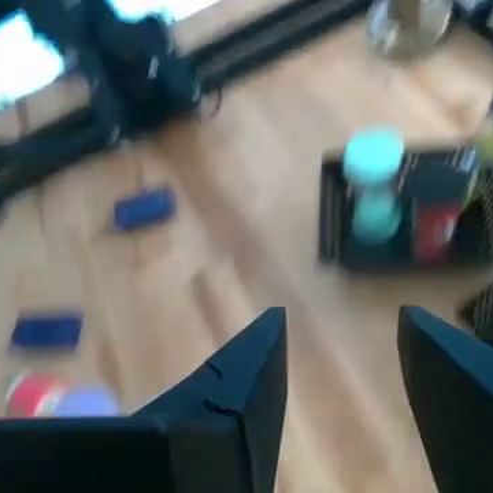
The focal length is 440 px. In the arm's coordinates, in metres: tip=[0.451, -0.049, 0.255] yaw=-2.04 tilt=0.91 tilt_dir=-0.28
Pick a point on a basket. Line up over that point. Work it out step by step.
Basket: at (401, 256)
Going straight down, the gripper lands at: (409, 440)
Offset right in the image ≈ 0.011 m
Offset up in the image ≈ 0.144 m
Image right, in the arm's axes = (cos(yaw), sin(yaw)) = (cos(-2.04), sin(-2.04)) = (-0.452, -0.892)
Image up, in the arm's axes = (-sin(yaw), cos(yaw)) = (0.892, -0.452)
Move = offset right × image right + offset up × image up = 0.011 × (-0.452, -0.892) + 0.144 × (0.892, -0.452) = (0.123, -0.075) m
New position = tip + move = (0.451, -0.049) + (0.123, -0.075) = (0.574, -0.124) m
Length of the move = √(0.123² + (-0.075)²) = 0.144 m
Already lined up (within 0.02 m)? 0.144 ≥ 0.02, so no
